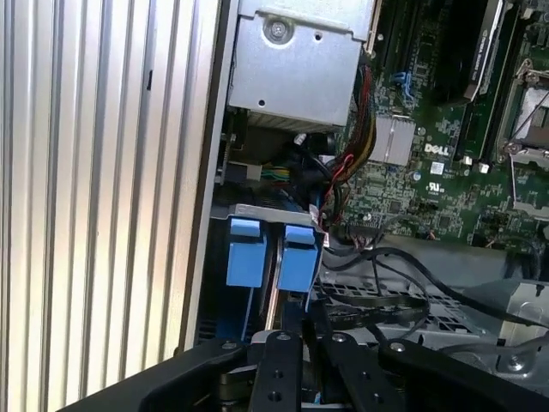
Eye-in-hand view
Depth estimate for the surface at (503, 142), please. 0.346 meters
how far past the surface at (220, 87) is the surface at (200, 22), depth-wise 0.145 meters
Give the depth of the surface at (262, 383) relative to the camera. 0.084 meters
